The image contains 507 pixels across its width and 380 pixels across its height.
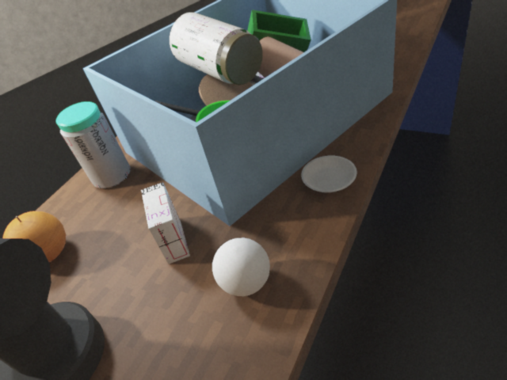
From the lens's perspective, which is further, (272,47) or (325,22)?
(325,22)

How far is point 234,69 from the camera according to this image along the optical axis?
1.952 ft

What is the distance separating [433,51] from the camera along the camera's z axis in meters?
1.804

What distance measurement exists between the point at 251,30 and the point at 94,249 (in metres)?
0.446

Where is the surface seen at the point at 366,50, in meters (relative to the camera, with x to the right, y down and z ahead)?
(0.173, -0.215, 0.625)

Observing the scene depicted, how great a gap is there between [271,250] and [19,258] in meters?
0.284

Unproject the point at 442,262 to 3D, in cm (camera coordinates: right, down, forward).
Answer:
(71.3, 27.4, 153.5)

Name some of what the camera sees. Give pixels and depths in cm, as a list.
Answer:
- box (165, 223): 49.5 cm
- jar (93, 144): 62.3 cm

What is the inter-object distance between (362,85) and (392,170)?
1.373 metres

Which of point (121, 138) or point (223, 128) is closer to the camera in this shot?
point (223, 128)

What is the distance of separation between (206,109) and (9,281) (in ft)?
1.127

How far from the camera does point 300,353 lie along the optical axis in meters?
0.423

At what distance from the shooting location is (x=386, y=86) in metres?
0.712

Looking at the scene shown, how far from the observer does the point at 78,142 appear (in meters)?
0.614

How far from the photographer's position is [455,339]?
132.4cm

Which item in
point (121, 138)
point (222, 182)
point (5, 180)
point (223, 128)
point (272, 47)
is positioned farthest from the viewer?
point (5, 180)

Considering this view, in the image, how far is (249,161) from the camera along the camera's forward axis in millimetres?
543

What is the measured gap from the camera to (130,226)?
60.9cm
